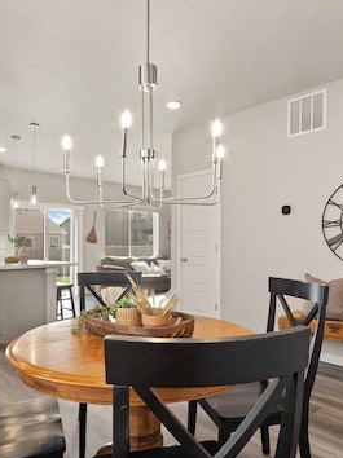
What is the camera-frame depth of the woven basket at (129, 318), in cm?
149.8
